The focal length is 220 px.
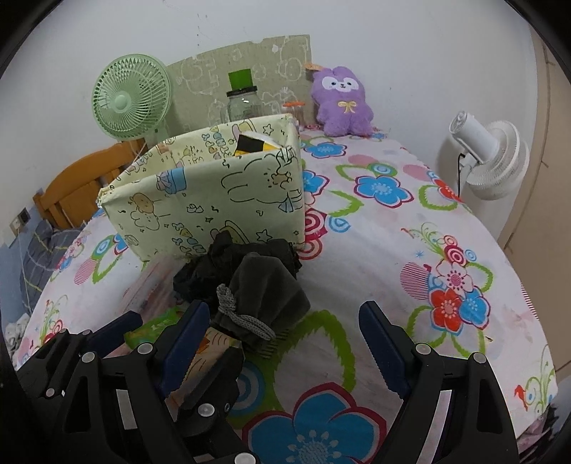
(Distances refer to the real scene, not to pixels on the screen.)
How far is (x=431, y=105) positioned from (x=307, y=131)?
44.0 centimetres

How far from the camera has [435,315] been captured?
133 mm

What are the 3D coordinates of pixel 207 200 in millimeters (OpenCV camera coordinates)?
(-61, -35, 164)

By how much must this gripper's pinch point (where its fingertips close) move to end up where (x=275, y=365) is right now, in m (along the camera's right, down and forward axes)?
(-0.007, 0.044, 0.001)

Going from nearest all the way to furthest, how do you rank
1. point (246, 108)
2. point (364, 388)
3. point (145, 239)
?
point (364, 388), point (145, 239), point (246, 108)

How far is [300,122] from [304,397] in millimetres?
562

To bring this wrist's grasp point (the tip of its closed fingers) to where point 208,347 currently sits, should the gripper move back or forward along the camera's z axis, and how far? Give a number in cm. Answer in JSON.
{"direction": "back", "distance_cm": 2.3}

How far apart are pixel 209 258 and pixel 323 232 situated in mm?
114

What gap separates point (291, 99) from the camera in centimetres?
51.7

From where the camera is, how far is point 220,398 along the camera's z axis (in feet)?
0.241

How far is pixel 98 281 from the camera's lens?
21.2 cm

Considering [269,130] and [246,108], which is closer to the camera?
[269,130]

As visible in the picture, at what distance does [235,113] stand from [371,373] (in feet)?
1.670

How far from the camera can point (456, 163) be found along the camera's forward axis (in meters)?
0.601

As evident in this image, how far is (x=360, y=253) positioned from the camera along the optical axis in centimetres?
19.2

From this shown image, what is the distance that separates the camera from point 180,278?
168 mm

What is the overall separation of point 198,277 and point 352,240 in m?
0.142

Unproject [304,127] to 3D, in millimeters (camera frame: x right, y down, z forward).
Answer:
(56, -321, 540)

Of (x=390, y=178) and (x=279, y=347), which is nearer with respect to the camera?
(x=279, y=347)

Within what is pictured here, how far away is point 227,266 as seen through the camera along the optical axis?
0.154m

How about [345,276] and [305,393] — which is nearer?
[305,393]

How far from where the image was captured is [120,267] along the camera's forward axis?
0.734 feet

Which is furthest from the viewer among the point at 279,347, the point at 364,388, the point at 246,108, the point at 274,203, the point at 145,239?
the point at 246,108

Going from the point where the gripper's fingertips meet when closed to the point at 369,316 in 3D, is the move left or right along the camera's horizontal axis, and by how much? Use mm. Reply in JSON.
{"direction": "right", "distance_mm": 40}

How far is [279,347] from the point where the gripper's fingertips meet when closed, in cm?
3.6

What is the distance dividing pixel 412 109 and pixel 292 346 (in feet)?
2.378

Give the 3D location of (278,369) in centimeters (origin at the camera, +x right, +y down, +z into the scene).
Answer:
(-0.4, 8.2, 12.8)
